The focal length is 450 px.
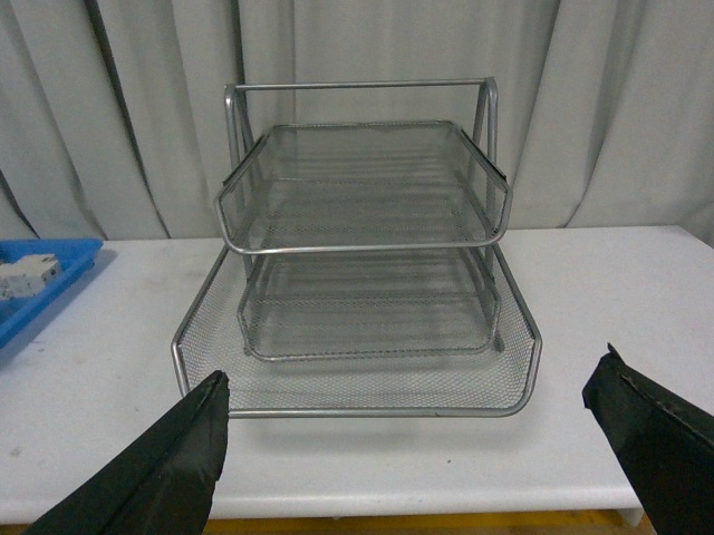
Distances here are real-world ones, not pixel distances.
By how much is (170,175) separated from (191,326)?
43.0 centimetres

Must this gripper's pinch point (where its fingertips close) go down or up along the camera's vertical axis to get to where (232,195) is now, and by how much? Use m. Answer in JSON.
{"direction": "up", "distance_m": 0.098}

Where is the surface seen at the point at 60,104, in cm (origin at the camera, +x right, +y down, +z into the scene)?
(-41.5, -23.6, 61.5)

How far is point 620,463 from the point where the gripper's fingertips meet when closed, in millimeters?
51

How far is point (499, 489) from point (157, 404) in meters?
0.330

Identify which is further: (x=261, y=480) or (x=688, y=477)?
(x=261, y=480)

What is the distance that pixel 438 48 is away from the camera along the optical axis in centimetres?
59.4

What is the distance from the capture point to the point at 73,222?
739mm

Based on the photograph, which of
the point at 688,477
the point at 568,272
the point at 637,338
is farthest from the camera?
the point at 568,272

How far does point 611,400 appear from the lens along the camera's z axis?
9.3 cm

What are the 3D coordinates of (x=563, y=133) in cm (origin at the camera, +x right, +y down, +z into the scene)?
(30.0, -20.4, 64.3)

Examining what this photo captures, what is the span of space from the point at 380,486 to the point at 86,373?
347mm

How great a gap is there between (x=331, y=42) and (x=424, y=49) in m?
0.125

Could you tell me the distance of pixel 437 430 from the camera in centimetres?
40.4

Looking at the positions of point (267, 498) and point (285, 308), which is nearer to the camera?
point (267, 498)

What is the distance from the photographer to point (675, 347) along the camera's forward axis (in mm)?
495

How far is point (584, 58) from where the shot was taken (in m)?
0.588

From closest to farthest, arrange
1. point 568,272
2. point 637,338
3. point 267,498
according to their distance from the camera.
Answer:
point 267,498
point 637,338
point 568,272

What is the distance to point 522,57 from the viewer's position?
1.961 feet

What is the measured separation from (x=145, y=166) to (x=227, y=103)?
10.75 inches

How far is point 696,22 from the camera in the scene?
56.5 centimetres

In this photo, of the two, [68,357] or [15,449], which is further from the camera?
[68,357]

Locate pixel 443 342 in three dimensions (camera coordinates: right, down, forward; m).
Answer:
(0.098, 0.080, 0.508)

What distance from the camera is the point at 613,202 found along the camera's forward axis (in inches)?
28.00

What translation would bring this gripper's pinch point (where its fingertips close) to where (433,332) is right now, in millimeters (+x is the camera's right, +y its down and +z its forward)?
(82, 48, 424)

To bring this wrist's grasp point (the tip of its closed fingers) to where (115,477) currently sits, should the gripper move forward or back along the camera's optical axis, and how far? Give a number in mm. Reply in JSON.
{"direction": "back", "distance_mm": 32}

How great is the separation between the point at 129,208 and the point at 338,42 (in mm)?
423
